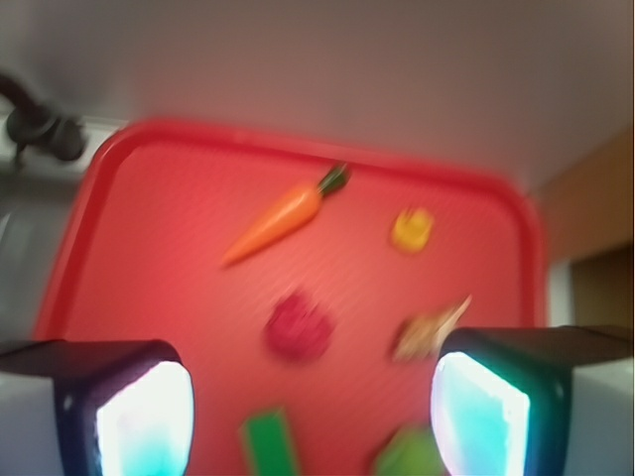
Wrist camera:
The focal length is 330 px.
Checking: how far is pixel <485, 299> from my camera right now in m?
0.299
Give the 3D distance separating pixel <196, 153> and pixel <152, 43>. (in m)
0.100
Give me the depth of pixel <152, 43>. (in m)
0.257
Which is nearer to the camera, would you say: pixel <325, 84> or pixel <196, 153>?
pixel <325, 84>
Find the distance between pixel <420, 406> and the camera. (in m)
0.271
